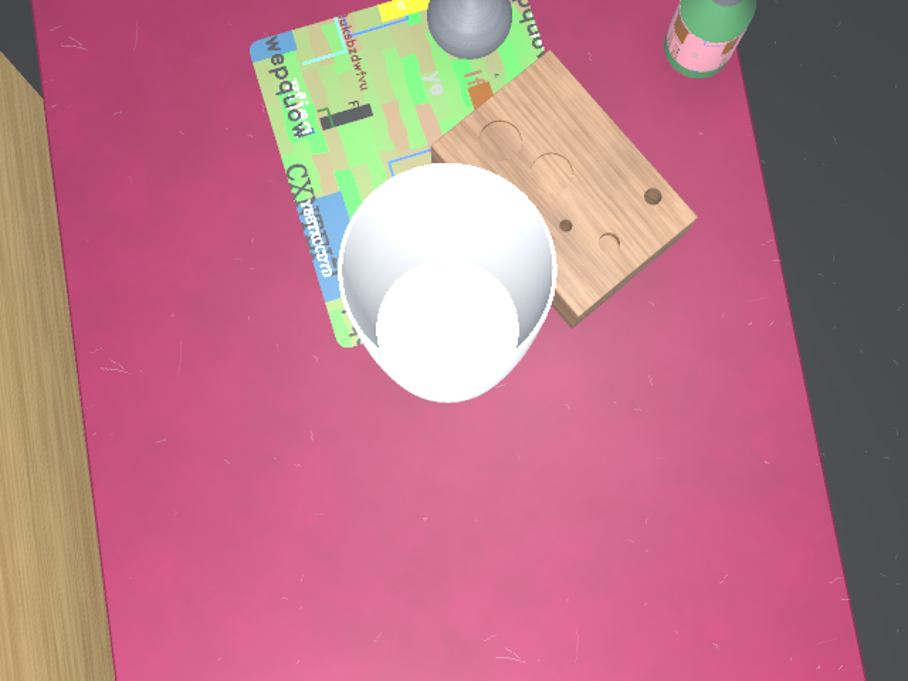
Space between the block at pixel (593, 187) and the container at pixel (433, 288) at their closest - 1.3 cm
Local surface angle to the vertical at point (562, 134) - 90 deg
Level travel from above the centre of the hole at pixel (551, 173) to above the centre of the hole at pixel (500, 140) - 4.6 cm
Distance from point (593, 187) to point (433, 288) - 14.7 cm
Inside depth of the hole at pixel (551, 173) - 0.4 cm
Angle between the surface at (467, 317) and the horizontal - 0 deg
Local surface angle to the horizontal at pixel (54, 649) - 90 deg
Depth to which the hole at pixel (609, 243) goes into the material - 0.9 cm
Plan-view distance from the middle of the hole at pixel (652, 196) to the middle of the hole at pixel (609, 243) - 4.9 cm
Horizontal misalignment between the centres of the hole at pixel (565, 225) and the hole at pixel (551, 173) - 4.1 cm
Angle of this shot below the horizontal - 81 deg
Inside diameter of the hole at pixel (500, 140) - 3.2 cm
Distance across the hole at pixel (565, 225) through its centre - 1.0 cm
